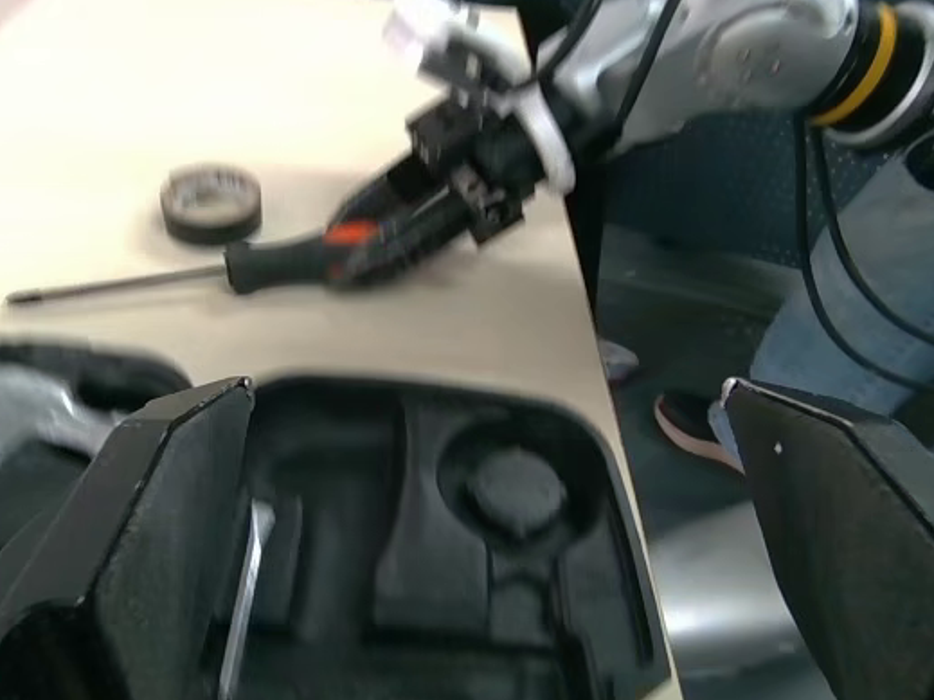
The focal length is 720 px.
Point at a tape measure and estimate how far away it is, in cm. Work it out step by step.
Location: (211, 202)
Edge pixels: (161, 206), (260, 206)
Size in pixels = 260 - 161 = 99 px
Physical size: about 4.8 cm
Distance = focal length * physical size / size in pixels = 720 * 4.8 / 99 = 34.9 cm
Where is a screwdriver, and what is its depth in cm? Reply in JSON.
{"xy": [315, 258], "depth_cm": 33.3}
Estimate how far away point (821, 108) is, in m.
0.333
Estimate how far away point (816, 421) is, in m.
0.083
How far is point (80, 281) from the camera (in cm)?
32.0
